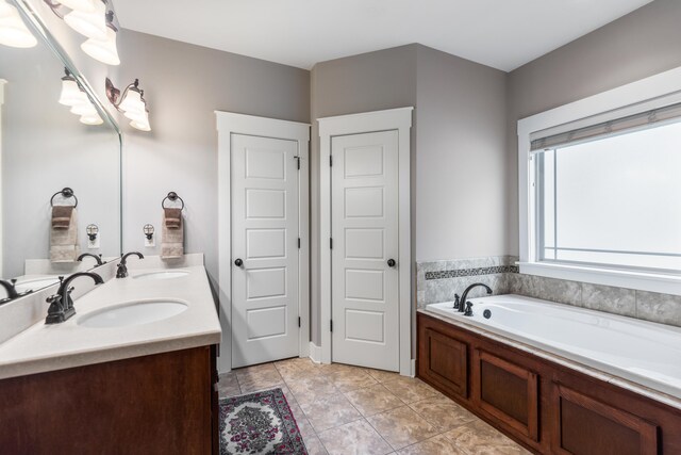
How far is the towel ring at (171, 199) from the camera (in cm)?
246.9
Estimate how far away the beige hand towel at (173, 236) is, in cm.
239.1
